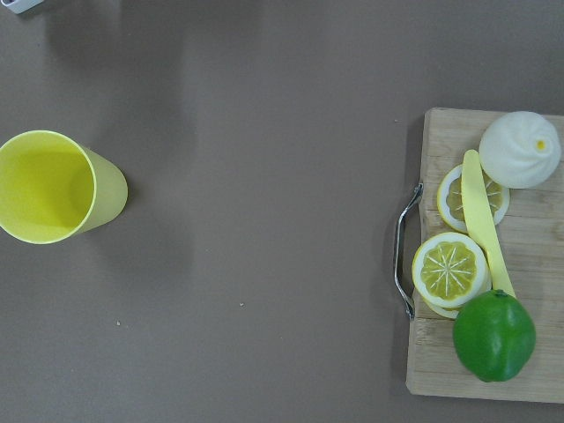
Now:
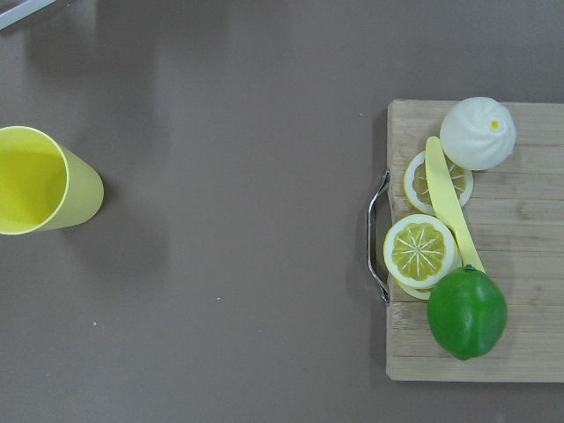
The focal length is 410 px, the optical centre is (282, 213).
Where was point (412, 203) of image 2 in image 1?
[445, 218]
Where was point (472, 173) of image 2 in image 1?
[510, 190]
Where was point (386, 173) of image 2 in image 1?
[419, 185]
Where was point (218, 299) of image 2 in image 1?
[241, 304]
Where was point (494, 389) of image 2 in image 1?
[512, 406]
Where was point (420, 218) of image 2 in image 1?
[453, 237]
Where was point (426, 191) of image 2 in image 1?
[459, 207]
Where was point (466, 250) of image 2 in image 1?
[496, 270]
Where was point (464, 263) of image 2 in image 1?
[494, 284]
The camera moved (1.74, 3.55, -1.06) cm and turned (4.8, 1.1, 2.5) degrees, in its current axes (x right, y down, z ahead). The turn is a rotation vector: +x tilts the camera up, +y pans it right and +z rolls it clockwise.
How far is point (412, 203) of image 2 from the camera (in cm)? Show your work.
Same point in image 1: (445, 218)
Lens distortion: small
With the camera's turn undone = (445, 218) rotated by (-4.8, -1.1, -2.5) degrees = (437, 245)
Disparity in y = 245 - 203 = 42 px
Pixels from centre = 245 - 213 = 32 px
Depth = (focal length × move down - pixels from centre × move ahead) / disparity = (410 × 3.55 - 32 × (-1.06)) / 42 = (1455.5 - (-33.92)) / 42 = 1489.42 / 42 = 35.5 cm
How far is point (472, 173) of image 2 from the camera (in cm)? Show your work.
Same point in image 1: (510, 190)
Lens distortion: small
With the camera's turn undone = (510, 190) rotated by (-4.8, -1.1, -2.5) degrees = (499, 215)
Disparity in y = 215 - 173 = 42 px
Pixels from centre = 215 - 213 = 2 px
Depth = (focal length × move down - pixels from centre × move ahead) / disparity = (410 × 3.55 - 2 × (-1.06)) / 42 = (1455.5 - (-2.12)) / 42 = 1457.62 / 42 = 34.7 cm
